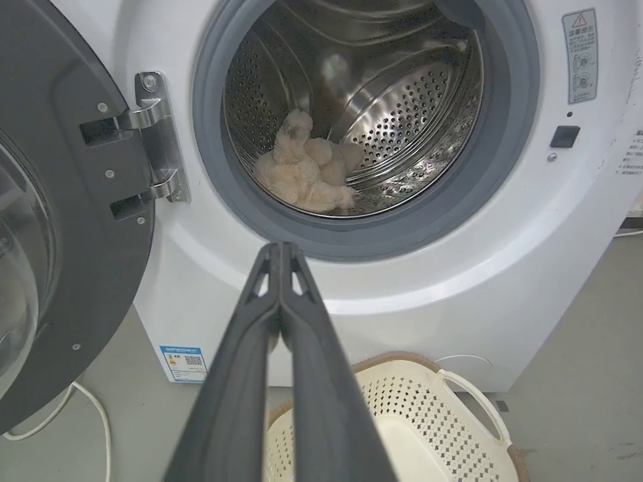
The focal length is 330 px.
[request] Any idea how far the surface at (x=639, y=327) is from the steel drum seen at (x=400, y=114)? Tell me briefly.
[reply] Around 710 millimeters.
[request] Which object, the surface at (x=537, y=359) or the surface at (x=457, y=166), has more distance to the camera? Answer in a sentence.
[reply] It's the surface at (x=537, y=359).
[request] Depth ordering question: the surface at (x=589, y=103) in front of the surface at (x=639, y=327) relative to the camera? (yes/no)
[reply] yes
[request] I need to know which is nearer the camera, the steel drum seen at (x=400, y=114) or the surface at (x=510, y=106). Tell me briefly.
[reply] Going with the surface at (x=510, y=106).
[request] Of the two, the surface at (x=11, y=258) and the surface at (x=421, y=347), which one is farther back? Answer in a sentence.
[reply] The surface at (x=421, y=347) is the farther one.
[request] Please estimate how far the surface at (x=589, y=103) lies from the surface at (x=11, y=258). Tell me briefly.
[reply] About 496 millimeters, straight-line.
